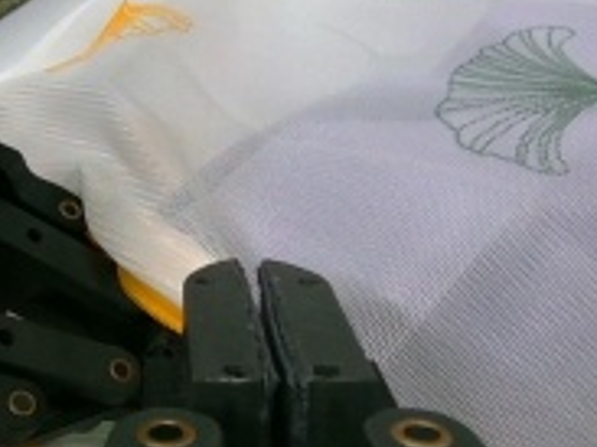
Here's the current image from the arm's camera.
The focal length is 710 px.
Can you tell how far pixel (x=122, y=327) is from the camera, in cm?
14.8 cm
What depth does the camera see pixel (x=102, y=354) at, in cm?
13.0 cm
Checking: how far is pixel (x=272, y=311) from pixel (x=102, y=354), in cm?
3.9 cm
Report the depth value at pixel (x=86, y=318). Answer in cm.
14.6 cm
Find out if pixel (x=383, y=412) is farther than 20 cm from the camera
No
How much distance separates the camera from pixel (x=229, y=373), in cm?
9.3 cm
